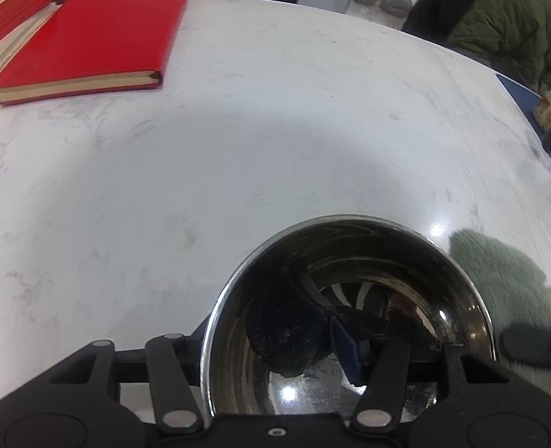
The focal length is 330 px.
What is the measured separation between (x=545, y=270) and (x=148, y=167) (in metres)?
0.361

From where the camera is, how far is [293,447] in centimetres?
5.1

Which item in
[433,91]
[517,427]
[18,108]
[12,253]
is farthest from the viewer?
[433,91]

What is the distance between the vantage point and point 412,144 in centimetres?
27.9

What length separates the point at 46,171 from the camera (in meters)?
0.197

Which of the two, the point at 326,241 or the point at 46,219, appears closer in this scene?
the point at 326,241

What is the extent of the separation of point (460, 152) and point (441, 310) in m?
0.218

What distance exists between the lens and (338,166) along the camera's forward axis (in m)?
0.244

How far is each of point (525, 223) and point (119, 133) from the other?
38.1 cm

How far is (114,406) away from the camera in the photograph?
2.22 inches

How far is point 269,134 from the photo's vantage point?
0.816 ft

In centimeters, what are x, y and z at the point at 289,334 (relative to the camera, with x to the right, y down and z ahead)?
(0.6, 4.3, 12.4)

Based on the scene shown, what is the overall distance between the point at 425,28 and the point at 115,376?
136.1 centimetres

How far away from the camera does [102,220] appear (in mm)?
187

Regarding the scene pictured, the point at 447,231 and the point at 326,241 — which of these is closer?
the point at 326,241

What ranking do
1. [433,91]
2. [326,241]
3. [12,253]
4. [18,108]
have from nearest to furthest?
[326,241], [12,253], [18,108], [433,91]

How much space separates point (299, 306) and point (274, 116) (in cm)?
18.1

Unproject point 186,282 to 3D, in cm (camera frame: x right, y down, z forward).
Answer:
(-5.0, 3.2, 17.8)

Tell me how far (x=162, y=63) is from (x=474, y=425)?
30.4cm

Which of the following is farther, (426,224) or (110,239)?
(426,224)

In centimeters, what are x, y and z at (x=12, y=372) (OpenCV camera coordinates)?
(-15.1, 8.1, 12.8)

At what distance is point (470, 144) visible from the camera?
0.305 meters

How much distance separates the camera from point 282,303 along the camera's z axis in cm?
12.6
